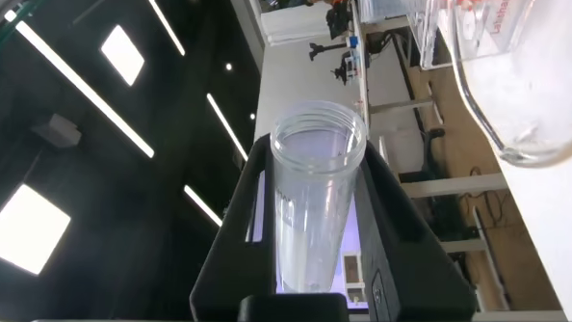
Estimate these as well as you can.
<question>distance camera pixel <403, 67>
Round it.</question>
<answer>Depth: 4.4 metres.</answer>
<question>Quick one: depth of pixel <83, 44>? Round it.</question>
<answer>Somewhere near 3.5 metres.</answer>
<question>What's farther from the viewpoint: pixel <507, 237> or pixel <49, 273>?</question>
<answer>Pixel <49, 273>, I'd say.</answer>
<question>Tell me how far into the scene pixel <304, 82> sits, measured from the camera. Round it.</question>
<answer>That's 4.2 metres.</answer>
